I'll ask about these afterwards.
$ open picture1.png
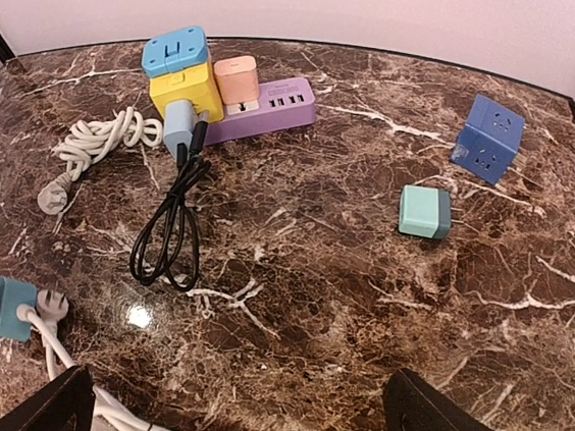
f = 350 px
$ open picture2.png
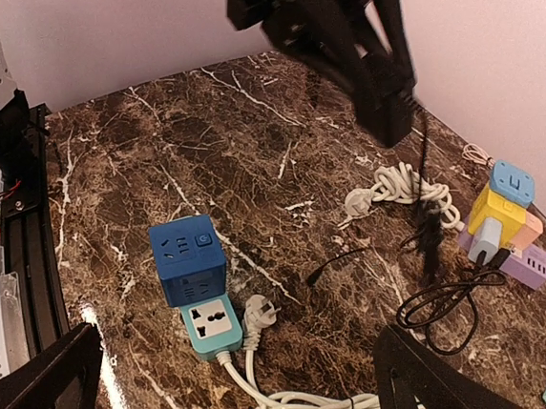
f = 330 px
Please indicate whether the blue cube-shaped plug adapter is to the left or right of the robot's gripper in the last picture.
left
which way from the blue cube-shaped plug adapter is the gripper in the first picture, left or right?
right
